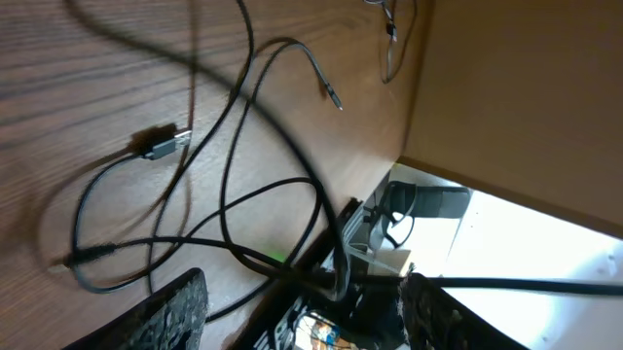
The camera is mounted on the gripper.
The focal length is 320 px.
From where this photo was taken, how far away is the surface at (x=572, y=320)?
Around 2020 mm.
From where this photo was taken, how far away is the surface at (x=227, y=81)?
Around 238 mm.
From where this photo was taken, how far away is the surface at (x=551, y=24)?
Around 593 mm.
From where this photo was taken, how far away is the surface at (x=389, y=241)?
Around 2538 mm.
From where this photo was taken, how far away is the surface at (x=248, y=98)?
Around 264 mm.
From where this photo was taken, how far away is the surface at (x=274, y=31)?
Around 265 mm.
